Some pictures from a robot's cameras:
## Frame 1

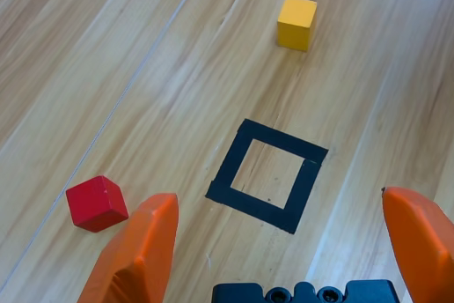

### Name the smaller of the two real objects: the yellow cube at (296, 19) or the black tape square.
yellow cube

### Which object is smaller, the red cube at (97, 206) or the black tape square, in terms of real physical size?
red cube

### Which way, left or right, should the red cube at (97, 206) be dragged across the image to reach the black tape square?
right

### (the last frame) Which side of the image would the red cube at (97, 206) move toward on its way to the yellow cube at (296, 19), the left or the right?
right

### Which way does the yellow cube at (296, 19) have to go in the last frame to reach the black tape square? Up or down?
down

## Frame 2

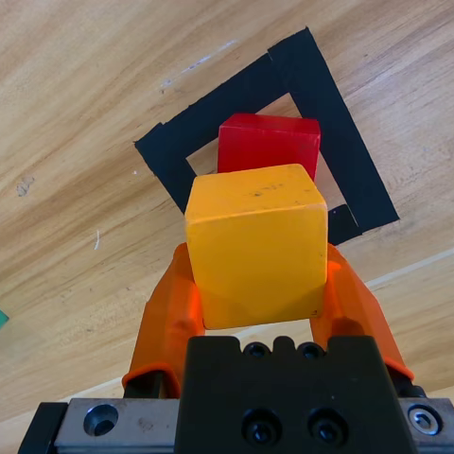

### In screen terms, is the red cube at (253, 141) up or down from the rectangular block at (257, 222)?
up

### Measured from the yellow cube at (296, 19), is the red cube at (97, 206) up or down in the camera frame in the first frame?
down

